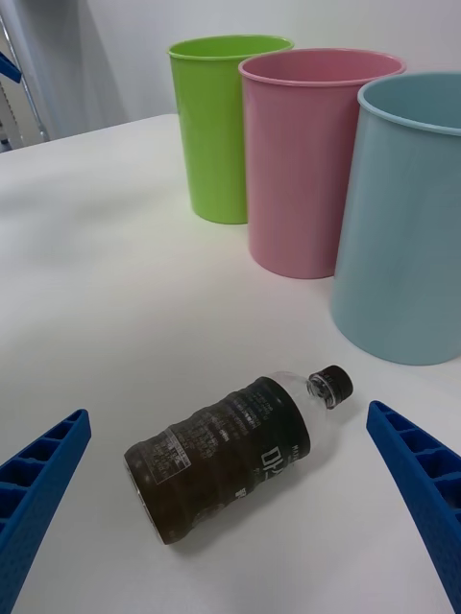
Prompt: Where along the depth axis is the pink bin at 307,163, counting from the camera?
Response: I'd say 38.9 centimetres.

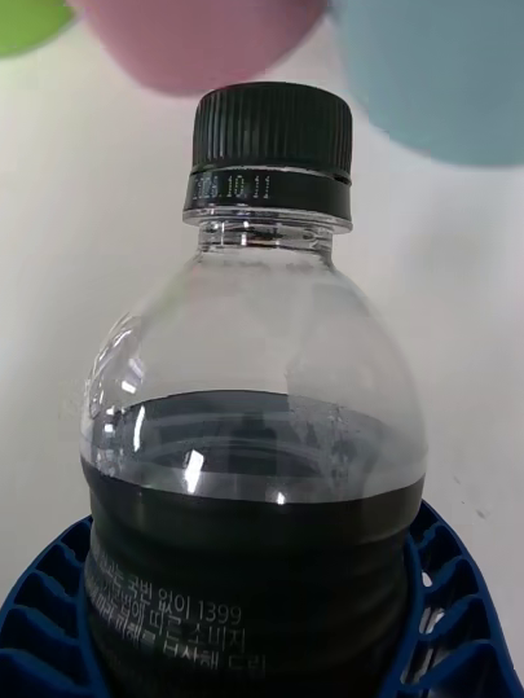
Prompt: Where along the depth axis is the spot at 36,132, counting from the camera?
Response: I'd say 34.7 centimetres.

